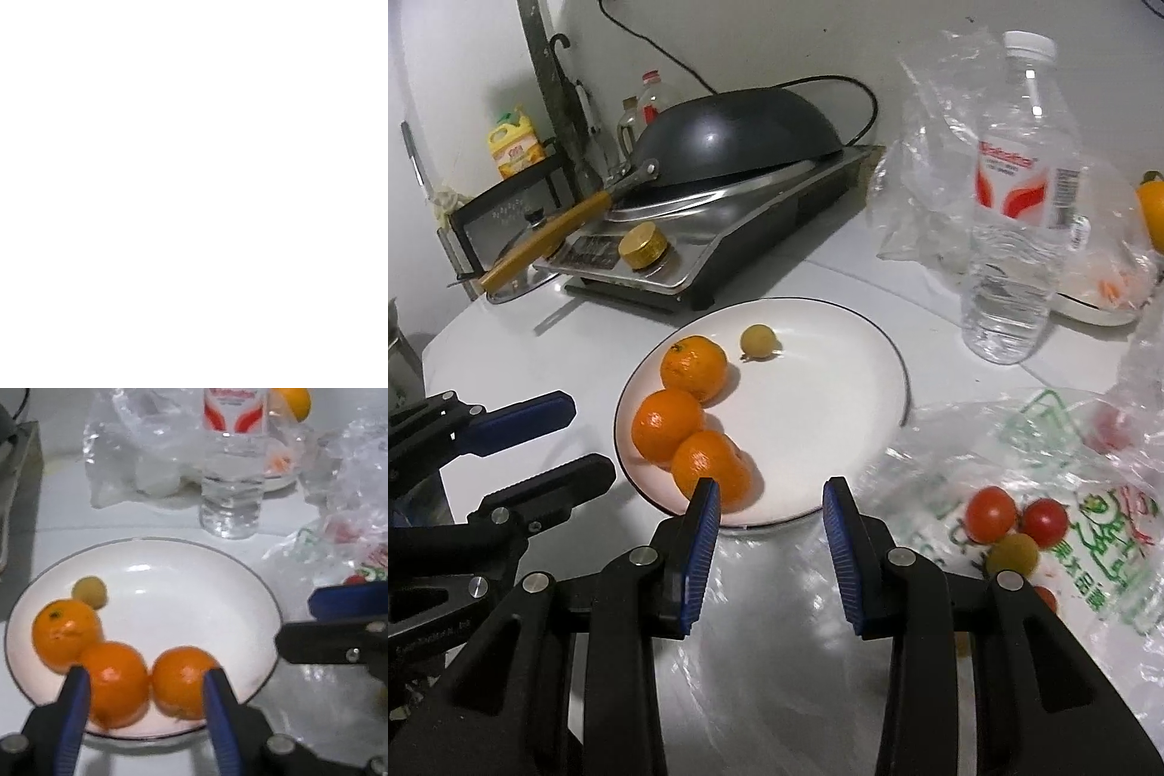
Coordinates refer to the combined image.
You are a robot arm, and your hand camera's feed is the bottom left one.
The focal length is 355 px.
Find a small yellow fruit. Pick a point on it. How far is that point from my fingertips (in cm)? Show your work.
Where the fingertips would meet: at (142, 681), depth: about 13.1 cm
Small yellow fruit: at (90, 590), depth: about 25.0 cm
Forward = object depth - fingertip depth = 25.0 - 13.1 = 11.9 cm
Right of the fingertips: about -3.7 cm
Down from the fingertips: about -3.4 cm
Straight-line distance = sqrt(forward^2 + right^2 + down^2) = sqrt(11.9^2 + (-3.7)^2 + (-3.4)^2) = 12.9 cm
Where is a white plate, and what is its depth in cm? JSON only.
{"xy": [203, 586], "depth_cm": 26.9}
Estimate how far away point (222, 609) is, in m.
0.253
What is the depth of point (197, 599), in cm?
26.6
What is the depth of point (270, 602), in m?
0.223
